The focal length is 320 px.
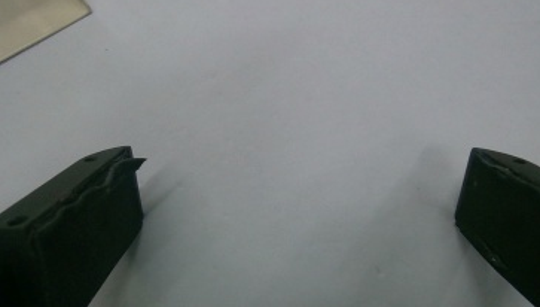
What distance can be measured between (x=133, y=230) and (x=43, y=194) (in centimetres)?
2.7

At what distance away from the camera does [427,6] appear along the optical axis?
0.129 m

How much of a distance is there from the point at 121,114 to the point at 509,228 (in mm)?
112

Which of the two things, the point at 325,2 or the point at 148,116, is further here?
the point at 325,2

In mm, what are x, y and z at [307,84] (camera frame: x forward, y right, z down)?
(113, 13, -24)

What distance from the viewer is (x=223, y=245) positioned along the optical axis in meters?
0.090

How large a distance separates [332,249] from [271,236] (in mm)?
18

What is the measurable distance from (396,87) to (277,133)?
0.151 ft

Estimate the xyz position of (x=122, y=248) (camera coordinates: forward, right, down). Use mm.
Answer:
(76, -35, 22)

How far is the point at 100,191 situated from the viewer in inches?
2.71

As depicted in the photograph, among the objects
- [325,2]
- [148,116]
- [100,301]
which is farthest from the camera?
[325,2]

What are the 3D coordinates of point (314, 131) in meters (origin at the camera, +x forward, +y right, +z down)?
(0.105, 0.015, -0.007)

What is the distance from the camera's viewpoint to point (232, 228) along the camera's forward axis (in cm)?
9.2

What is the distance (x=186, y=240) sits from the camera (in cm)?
9.1

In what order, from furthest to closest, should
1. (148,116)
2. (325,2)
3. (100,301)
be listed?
(325,2) → (148,116) → (100,301)

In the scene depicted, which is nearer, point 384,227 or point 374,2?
point 384,227

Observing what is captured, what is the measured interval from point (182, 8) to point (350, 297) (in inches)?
4.68

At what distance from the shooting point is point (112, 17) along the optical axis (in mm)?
126

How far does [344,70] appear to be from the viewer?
0.116m

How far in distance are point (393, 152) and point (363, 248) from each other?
32mm

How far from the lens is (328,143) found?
0.104m

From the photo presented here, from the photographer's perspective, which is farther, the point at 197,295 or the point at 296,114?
the point at 296,114

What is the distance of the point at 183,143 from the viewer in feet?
0.340
